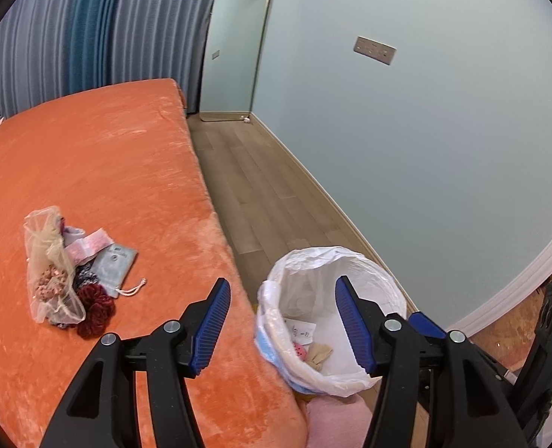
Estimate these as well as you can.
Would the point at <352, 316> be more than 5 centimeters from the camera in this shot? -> yep
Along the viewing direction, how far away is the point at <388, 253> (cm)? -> about 102.1 centimeters
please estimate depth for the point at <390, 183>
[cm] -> about 94.8 centimeters
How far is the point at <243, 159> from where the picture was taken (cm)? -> about 152.7 centimeters
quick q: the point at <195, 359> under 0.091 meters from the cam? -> yep
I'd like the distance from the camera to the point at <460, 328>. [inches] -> about 26.6 inches
